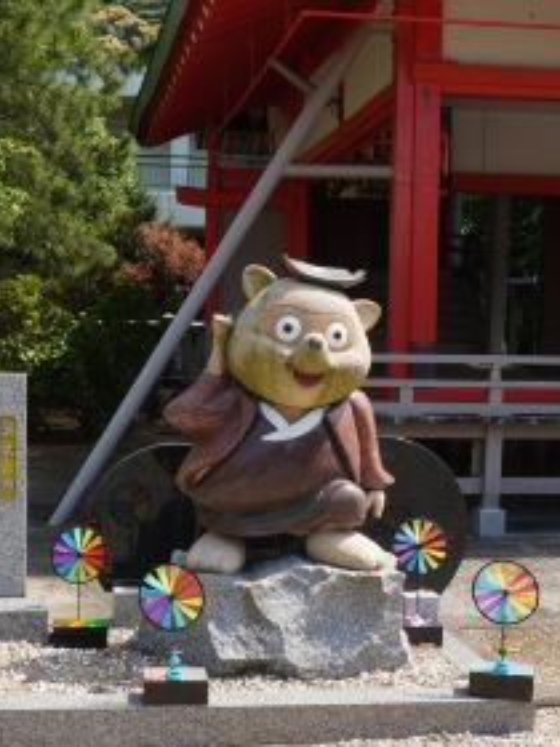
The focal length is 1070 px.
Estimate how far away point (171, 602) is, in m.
5.027
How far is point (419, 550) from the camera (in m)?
5.980
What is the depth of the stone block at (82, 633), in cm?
568.0
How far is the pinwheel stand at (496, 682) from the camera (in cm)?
481.2
